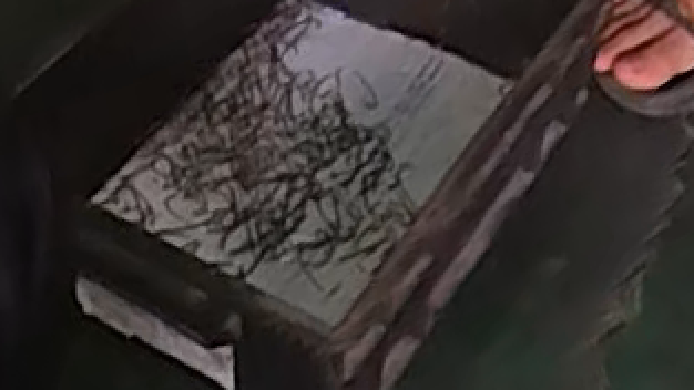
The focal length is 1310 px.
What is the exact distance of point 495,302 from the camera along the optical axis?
76.6cm

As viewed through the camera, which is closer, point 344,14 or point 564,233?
point 564,233

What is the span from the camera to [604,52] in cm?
87.7

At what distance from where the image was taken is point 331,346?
0.60m

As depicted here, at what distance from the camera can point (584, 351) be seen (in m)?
0.76

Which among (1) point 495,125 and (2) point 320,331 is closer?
(2) point 320,331

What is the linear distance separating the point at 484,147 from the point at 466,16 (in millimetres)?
211

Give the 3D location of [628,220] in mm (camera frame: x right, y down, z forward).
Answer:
(174, 16, 816)

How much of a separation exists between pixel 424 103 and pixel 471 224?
120 millimetres

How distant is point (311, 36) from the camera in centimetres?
89.9

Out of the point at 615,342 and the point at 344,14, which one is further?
the point at 344,14

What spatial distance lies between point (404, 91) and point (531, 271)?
0.523 ft

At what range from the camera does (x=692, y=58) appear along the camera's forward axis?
87.2cm

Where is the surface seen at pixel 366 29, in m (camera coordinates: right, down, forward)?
(0.014, -0.115, 0.911)

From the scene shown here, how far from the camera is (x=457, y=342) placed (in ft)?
2.44

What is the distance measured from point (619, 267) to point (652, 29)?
7.08 inches

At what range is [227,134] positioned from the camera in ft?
2.73

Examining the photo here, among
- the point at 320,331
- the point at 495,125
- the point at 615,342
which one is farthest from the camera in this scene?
the point at 615,342

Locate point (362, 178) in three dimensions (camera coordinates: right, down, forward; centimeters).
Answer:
(1.0, -1.0, 82.0)

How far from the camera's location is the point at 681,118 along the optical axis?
2.869ft

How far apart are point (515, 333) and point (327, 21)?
275mm

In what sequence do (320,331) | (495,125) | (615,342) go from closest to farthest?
(320,331) → (495,125) → (615,342)

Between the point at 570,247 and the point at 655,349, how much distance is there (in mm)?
77
